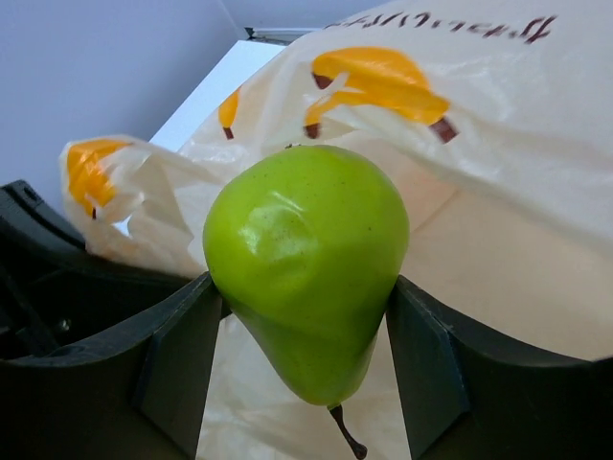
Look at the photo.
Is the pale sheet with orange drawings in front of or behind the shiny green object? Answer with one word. Behind
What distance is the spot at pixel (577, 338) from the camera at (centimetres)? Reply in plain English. About 21.0 centimeters from the camera.
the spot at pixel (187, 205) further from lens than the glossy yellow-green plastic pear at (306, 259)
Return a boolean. True
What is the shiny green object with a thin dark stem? It is a pear.
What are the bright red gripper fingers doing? The gripper fingers are black, not bright red, and they are on either side of a piece of fruit.
